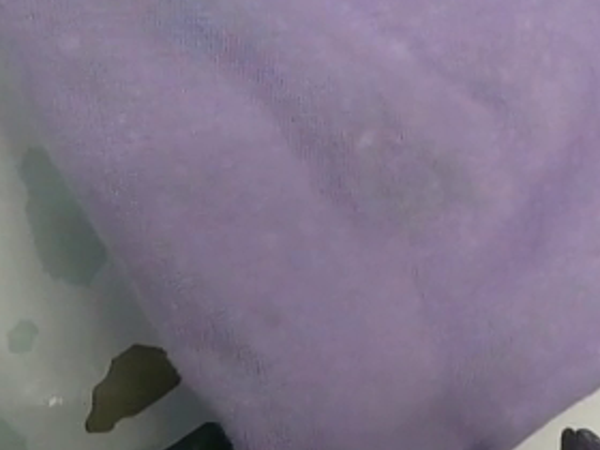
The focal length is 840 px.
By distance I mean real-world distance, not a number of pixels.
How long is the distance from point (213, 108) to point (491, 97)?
58 millimetres

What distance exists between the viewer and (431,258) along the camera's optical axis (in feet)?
0.530

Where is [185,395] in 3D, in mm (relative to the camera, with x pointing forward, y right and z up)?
(151, -20, -30)

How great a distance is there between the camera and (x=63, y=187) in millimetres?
144

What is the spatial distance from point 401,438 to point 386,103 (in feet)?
0.208

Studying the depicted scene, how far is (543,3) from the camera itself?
178mm

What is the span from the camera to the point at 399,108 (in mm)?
160

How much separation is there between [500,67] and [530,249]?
0.124 feet

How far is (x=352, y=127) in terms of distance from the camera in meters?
0.156

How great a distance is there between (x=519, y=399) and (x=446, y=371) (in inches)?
0.80

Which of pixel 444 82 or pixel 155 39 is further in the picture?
pixel 444 82

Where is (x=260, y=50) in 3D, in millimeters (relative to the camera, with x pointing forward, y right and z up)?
(149, -6, 29)

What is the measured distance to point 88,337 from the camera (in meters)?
0.144

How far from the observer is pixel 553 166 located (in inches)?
6.83

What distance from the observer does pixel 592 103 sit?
17.9 centimetres

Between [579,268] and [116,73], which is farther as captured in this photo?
[579,268]

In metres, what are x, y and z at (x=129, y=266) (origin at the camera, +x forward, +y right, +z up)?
(0.140, -0.027, -0.007)

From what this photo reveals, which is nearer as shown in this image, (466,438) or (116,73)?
(116,73)

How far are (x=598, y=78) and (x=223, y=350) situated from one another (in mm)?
103

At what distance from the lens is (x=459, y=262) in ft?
0.537

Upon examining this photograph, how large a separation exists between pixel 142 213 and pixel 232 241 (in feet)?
0.050
